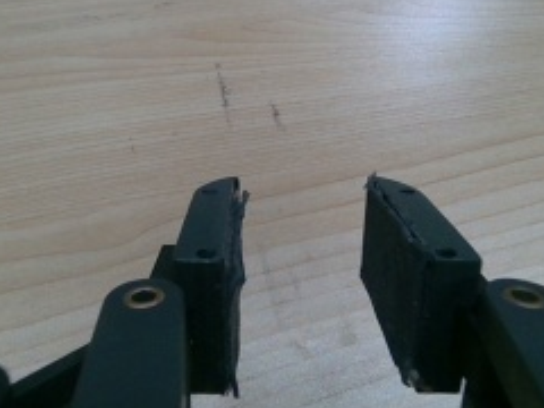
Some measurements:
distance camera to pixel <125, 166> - 20 centimetres
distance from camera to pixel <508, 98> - 23 centimetres
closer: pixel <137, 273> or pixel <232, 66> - pixel <137, 273>
